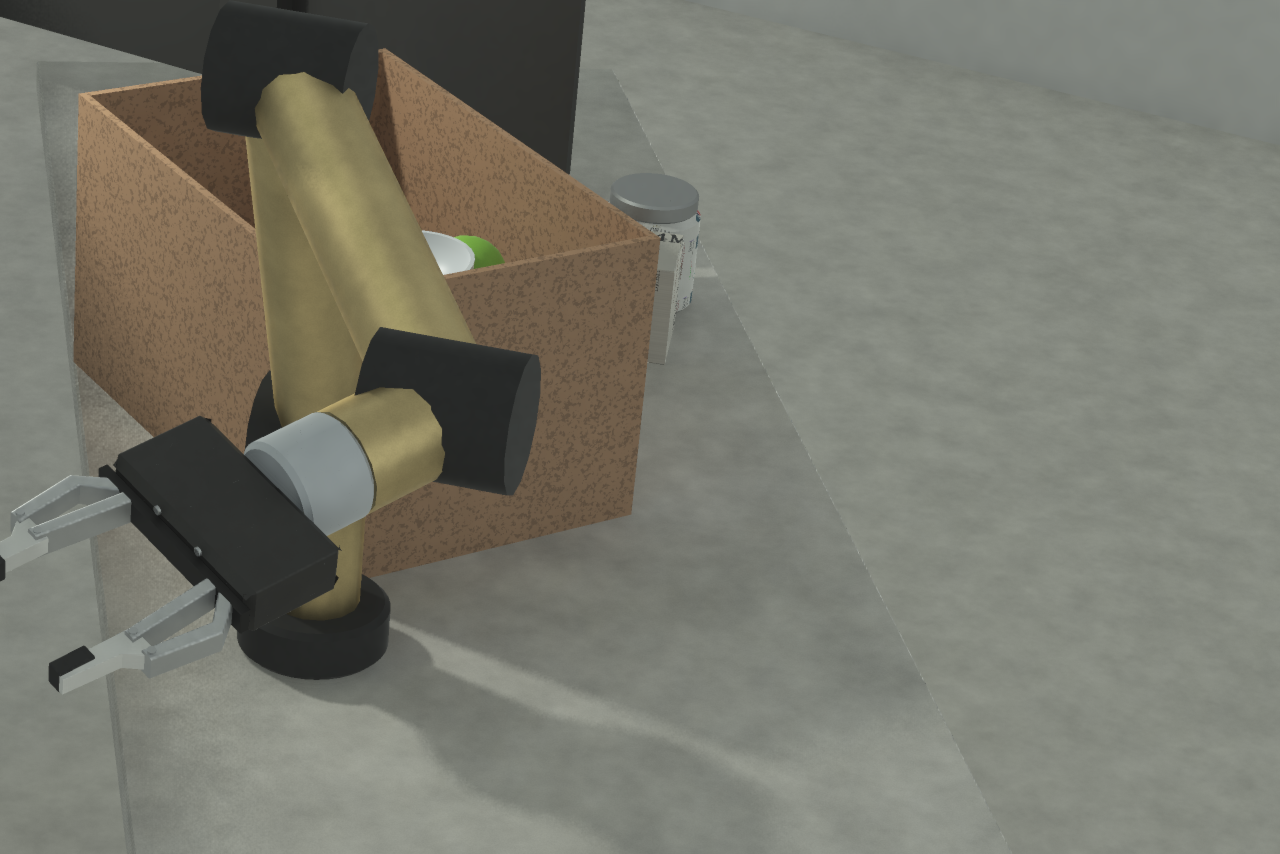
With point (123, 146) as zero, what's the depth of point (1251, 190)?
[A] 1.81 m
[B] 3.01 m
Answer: B
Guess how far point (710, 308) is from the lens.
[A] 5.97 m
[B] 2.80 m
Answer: B
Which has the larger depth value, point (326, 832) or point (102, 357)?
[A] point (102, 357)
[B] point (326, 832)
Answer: A
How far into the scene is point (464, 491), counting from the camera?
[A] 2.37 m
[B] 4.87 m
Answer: A
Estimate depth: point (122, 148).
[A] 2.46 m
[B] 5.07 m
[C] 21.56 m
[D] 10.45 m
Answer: A
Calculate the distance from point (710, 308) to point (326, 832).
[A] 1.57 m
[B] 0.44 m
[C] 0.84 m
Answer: C
